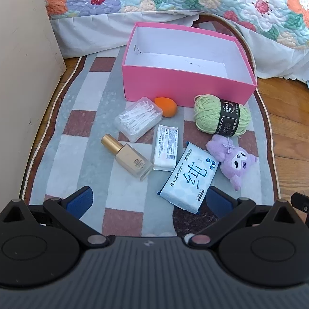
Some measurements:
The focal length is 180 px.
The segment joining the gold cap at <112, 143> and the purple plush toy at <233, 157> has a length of 233 mm.
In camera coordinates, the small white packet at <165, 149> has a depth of 335 mm.
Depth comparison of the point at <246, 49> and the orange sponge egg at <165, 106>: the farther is the point at <246, 49>.
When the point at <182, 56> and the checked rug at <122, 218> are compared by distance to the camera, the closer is the checked rug at <122, 218>.
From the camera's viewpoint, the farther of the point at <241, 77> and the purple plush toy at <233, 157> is the point at <241, 77>.
